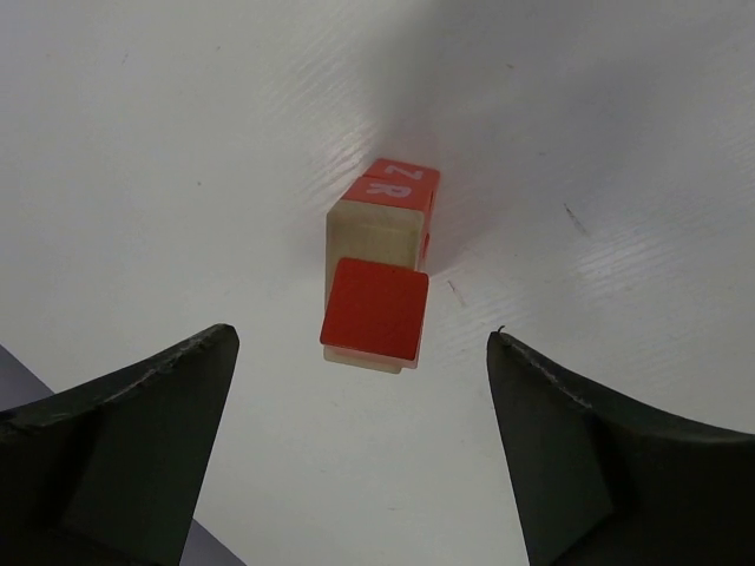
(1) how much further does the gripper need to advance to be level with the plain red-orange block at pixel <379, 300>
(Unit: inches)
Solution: 0.3 in
